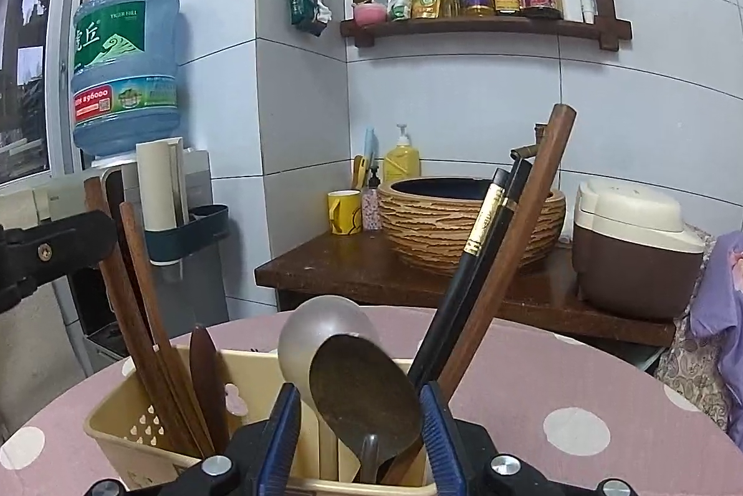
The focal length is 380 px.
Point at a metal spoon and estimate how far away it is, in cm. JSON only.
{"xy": [364, 395], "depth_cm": 11.2}
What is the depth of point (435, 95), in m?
0.90
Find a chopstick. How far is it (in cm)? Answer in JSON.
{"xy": [115, 274], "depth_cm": 14.5}
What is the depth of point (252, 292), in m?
0.88
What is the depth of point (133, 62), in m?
0.56
